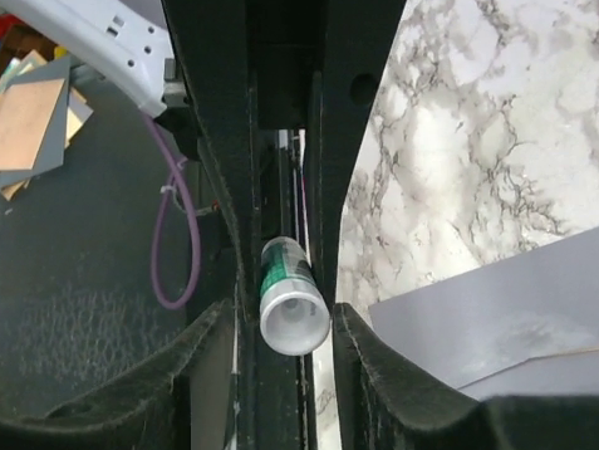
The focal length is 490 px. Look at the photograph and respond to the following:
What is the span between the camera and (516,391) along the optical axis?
0.360m

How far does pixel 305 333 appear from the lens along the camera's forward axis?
0.455 ft

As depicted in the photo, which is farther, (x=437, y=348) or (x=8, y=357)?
(x=8, y=357)

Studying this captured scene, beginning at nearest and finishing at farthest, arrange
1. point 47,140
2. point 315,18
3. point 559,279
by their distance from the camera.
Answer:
point 315,18 < point 559,279 < point 47,140

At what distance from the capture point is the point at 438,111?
19.49 inches

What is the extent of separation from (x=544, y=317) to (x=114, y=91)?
2.118ft

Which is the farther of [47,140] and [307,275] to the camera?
[47,140]

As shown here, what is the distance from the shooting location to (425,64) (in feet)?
1.726

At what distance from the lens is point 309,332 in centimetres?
13.9

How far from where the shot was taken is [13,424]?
0.136 ft

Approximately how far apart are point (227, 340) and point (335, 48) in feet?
0.269

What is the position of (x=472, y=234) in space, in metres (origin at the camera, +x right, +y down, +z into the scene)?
(0.151, 0.008, 0.428)

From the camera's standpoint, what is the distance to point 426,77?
1.703 ft

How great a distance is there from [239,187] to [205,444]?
7.4 cm

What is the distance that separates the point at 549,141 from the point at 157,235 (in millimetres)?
419

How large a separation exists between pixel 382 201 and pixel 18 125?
61.2cm

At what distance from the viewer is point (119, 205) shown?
0.628 meters

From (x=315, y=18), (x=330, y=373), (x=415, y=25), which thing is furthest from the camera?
(x=415, y=25)

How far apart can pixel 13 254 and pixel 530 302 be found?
0.651 m

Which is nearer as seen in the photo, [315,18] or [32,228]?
[315,18]

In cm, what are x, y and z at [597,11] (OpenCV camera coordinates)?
(28.1, -20.1, 46.9)

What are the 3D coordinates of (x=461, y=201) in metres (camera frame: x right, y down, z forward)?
(0.146, -0.021, 0.445)

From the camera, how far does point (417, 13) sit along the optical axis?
561mm
